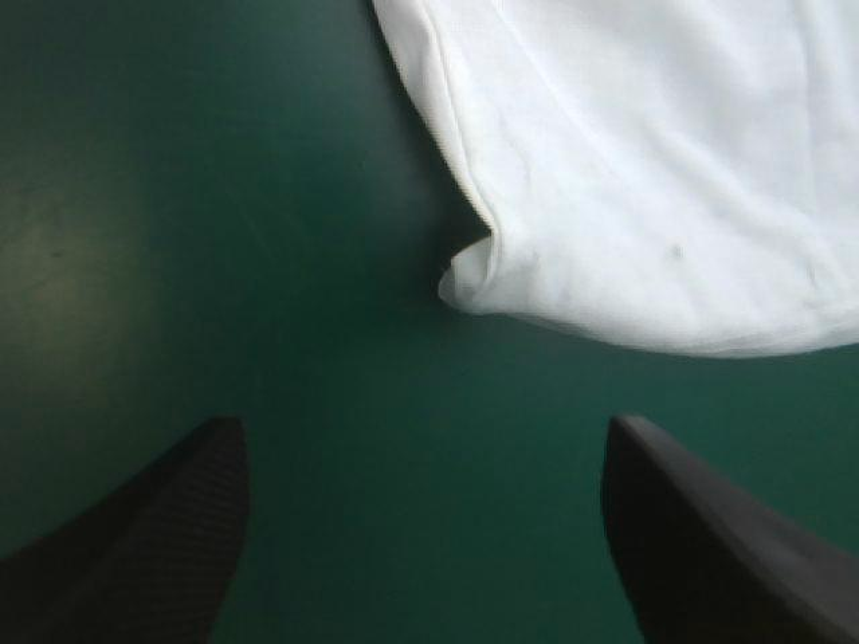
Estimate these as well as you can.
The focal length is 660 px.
Input: Exercise: find the lateral displacement from the fingertips to the cloth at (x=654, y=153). (Unit: inches) Positive means left.
Output: -2.7
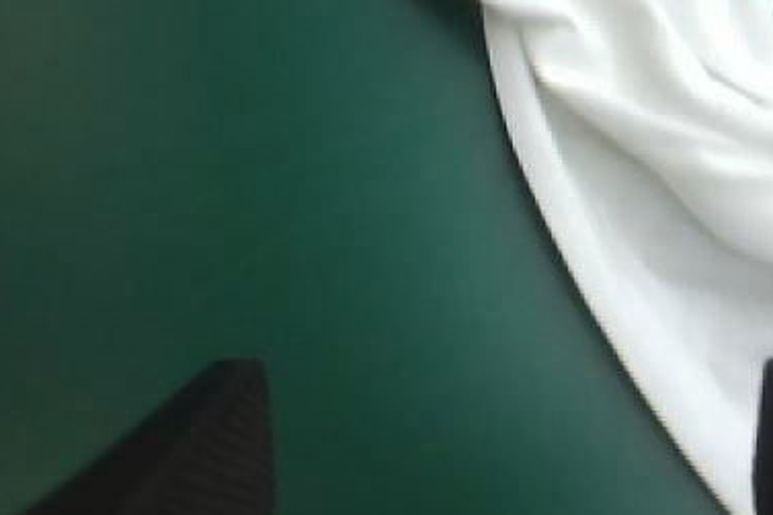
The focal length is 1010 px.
Input: Exercise: find the lateral displacement from the fingertips to the cloth at (x=771, y=177). (Unit: inches) Use signs: + is left.
Output: -3.1
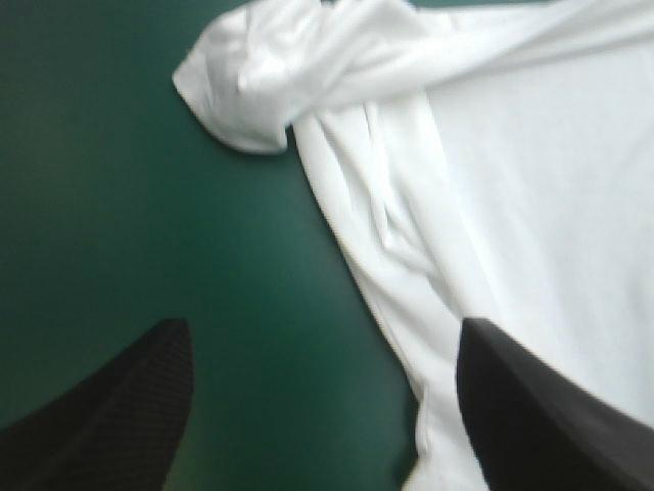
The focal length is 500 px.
Input: Exercise: find the lateral displacement from the fingertips to the cloth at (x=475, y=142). (Unit: inches) Count left as positive.
Output: -3.8
